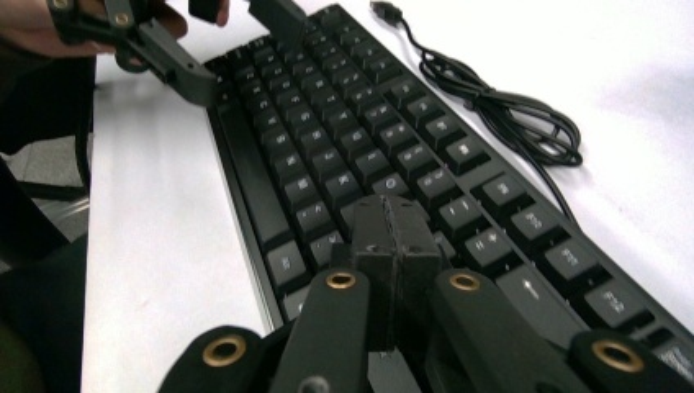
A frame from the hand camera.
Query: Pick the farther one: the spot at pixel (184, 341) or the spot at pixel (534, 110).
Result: the spot at pixel (534, 110)
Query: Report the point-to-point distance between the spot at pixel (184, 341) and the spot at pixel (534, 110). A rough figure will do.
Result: approx. 0.21 m
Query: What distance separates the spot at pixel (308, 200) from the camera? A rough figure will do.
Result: approx. 0.17 m
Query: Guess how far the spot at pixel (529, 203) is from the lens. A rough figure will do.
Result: approx. 0.15 m
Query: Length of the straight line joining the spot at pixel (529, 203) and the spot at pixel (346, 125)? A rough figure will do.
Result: approx. 0.10 m
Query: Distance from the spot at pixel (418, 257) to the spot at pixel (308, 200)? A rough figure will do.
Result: approx. 0.11 m
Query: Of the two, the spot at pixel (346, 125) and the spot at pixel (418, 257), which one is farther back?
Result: the spot at pixel (346, 125)
